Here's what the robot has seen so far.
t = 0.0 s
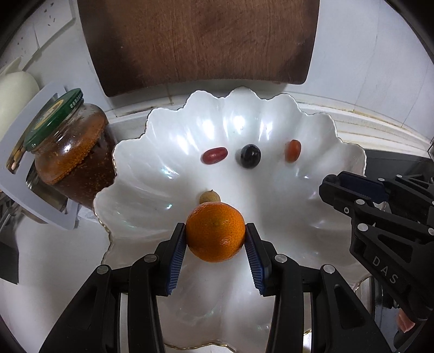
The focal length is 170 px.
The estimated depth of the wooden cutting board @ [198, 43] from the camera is 13.1 centimeters.
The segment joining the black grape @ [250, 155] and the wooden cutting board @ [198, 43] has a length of 14.4 centimeters.
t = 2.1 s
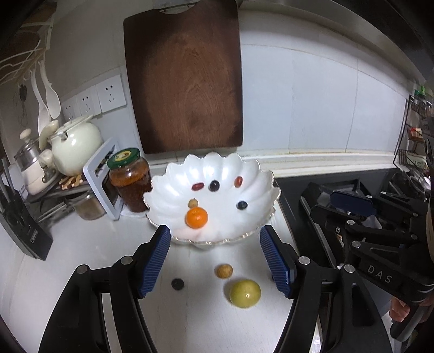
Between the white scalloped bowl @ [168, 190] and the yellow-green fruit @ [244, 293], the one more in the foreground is the yellow-green fruit.
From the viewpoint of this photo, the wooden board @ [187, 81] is 32.1 centimeters away.
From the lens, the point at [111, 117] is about 38.0 centimeters away.
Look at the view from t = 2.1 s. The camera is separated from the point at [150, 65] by 28.8 centimeters.
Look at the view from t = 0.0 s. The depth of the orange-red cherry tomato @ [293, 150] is 19.8 centimeters.
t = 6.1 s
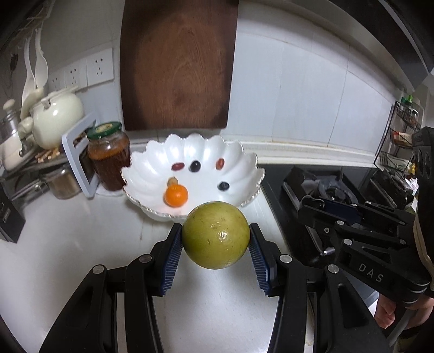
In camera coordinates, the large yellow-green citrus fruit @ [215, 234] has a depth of 9.3 centimeters.
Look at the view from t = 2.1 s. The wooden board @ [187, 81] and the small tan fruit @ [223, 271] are 38.6 centimeters apart.
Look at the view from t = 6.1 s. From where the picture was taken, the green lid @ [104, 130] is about 27.1 centimeters away.
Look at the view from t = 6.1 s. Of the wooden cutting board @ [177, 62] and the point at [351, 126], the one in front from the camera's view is the wooden cutting board @ [177, 62].
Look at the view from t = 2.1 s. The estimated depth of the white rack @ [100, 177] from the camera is 31.4 centimeters.
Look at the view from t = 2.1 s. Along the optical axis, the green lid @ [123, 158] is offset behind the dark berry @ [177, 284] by 8.4 centimeters.
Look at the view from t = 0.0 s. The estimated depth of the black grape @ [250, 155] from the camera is 19.1 centimeters.
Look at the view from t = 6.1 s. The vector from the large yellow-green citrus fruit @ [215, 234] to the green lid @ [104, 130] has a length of 31.7 centimeters.
